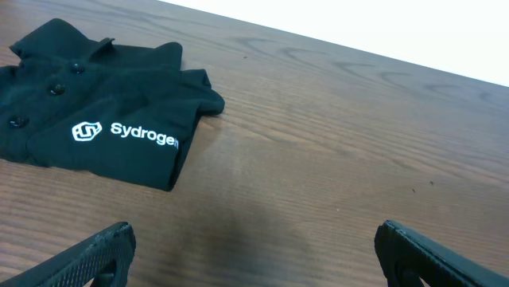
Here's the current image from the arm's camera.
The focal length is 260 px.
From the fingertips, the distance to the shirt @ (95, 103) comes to 22.6 cm.
